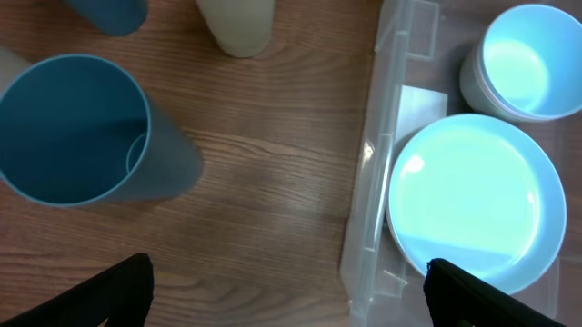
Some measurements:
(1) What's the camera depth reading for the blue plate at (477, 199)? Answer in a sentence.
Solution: The camera's distance to the blue plate at (477, 199) comes out to 32.1 centimetres.
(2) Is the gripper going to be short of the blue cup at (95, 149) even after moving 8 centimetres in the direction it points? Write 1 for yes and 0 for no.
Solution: 1
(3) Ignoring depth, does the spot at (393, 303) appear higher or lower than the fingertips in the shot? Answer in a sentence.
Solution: In the shot, the spot at (393, 303) appears lower than the fingertips.
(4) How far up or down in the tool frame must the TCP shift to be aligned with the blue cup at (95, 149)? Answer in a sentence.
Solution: For the arm to point straight at the blue cup at (95, 149), its up/down shift in gripper coordinates is 2.8 centimetres down.
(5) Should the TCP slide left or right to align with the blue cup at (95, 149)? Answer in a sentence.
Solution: Aligning the TCP with the blue cup at (95, 149) requires a shift to the left.
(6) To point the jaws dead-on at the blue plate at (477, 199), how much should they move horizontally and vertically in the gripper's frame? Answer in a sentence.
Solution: The in-plane displacement from the gripper axis to the blue plate at (477, 199) amounts to 20.4 centimetres right and 10.3 centimetres down.
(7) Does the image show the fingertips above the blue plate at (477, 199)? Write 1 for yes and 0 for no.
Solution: 0.
